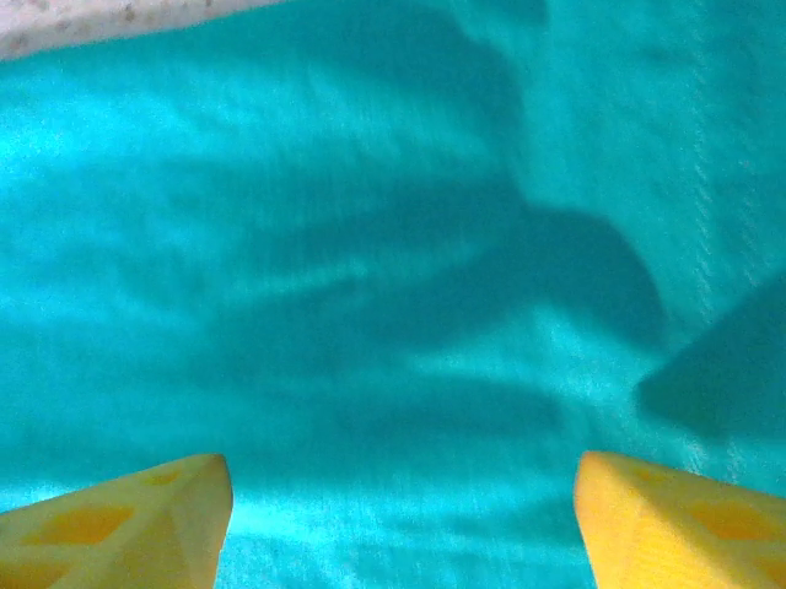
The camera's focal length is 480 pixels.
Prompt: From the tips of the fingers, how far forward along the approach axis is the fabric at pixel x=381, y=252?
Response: The fabric at pixel x=381, y=252 is 29 mm ahead.

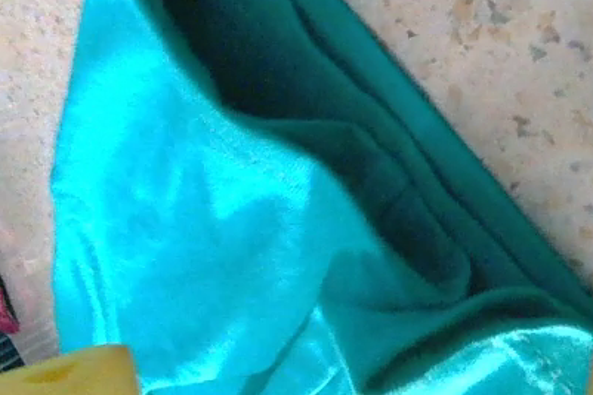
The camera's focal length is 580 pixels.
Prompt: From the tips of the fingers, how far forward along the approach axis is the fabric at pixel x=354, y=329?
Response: The fabric at pixel x=354, y=329 is 9 mm ahead.

